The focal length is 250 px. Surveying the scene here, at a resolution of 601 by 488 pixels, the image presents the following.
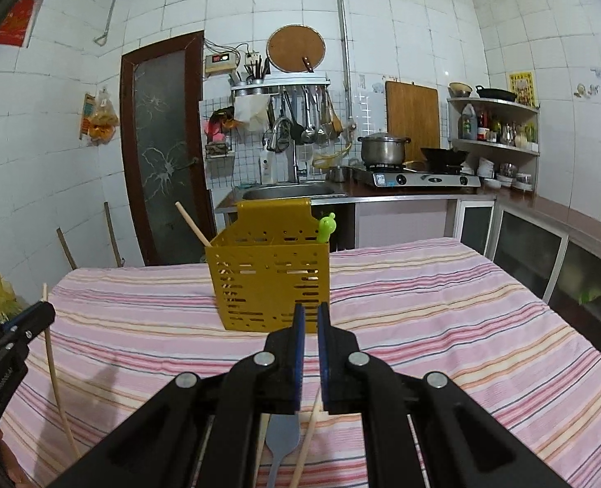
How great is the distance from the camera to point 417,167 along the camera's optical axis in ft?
4.470

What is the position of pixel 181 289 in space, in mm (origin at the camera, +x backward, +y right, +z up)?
(-435, -223, -86)

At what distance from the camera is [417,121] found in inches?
58.33

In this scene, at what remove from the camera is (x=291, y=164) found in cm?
147.8

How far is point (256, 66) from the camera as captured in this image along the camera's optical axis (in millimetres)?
1256

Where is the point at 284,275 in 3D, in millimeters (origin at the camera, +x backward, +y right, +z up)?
(-300, -20, -37)

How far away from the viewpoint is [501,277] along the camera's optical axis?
36.2 cm

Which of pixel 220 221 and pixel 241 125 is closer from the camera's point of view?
pixel 241 125

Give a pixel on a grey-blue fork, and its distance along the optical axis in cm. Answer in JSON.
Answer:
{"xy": [282, 438], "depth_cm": 18.0}

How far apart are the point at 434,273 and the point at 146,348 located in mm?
496

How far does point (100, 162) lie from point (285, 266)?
1929 millimetres

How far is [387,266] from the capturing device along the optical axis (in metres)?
0.464

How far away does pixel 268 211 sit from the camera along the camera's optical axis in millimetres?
352

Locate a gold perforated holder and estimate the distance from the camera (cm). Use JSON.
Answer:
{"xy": [270, 280], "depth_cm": 30.4}

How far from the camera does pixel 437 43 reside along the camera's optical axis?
1.269m

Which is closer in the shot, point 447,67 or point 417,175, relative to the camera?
point 417,175

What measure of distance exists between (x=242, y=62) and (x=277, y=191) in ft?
2.933

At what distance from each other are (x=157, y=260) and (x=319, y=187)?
4.378ft
